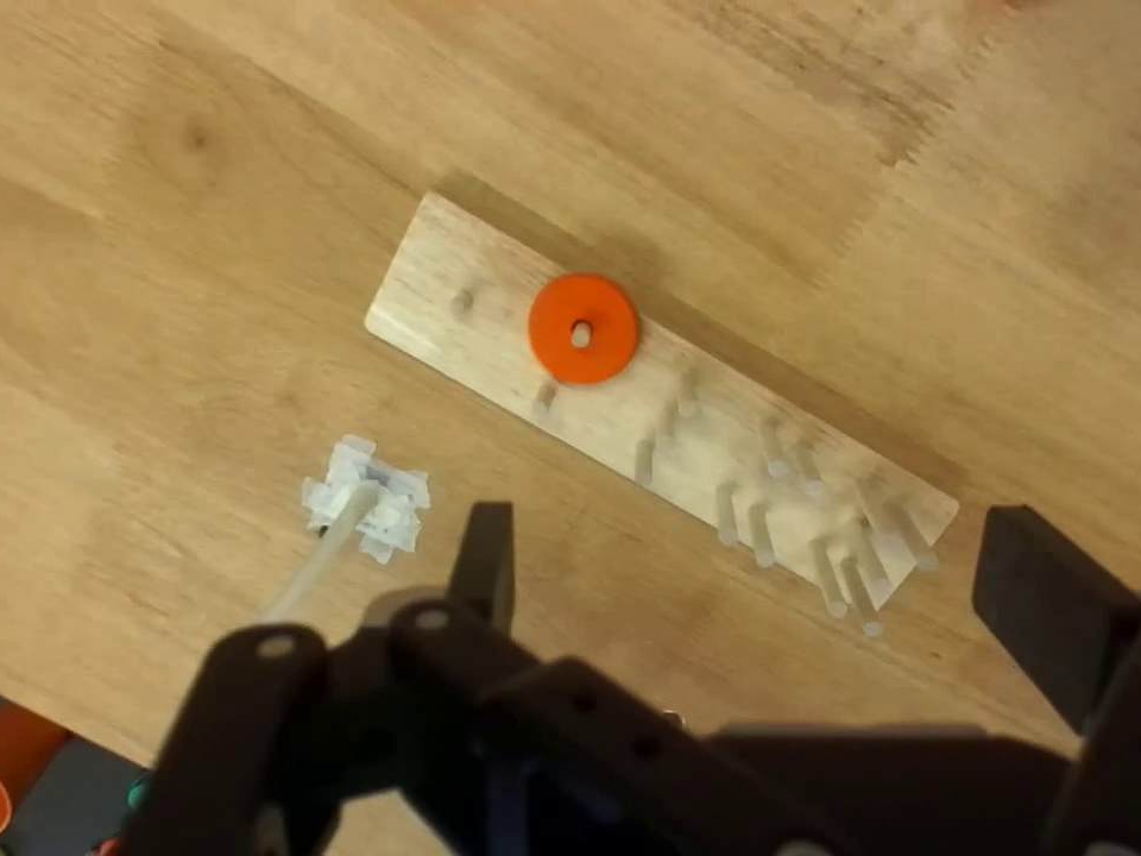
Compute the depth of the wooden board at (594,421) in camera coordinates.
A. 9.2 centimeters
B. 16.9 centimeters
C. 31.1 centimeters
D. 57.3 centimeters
C
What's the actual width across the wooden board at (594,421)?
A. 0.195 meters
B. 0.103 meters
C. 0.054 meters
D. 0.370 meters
C
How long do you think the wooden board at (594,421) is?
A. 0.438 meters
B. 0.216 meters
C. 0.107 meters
B
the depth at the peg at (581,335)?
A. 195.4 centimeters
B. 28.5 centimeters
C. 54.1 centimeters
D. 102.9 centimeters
B
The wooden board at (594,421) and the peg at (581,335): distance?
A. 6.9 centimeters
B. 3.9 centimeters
B
